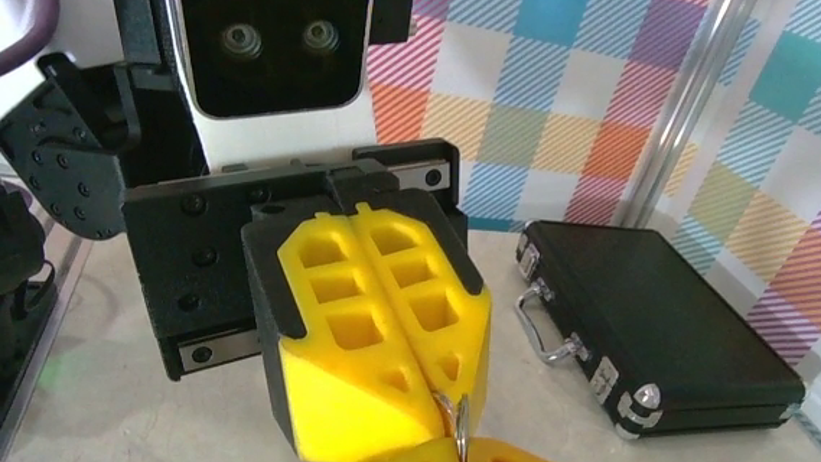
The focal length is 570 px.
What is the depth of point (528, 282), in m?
0.691
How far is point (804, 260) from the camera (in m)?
0.654
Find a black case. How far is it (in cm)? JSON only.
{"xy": [671, 360], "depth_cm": 52.7}
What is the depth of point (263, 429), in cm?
43.5
